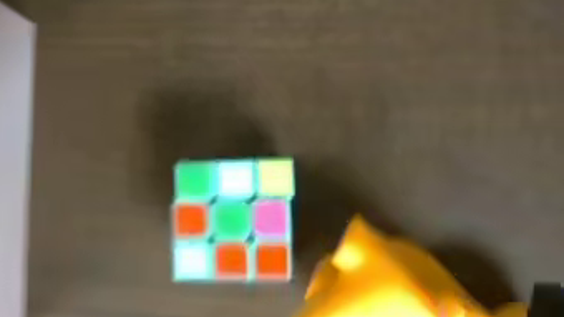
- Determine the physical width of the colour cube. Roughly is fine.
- Around 0.05 m
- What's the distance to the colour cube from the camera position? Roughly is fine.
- Around 0.25 m
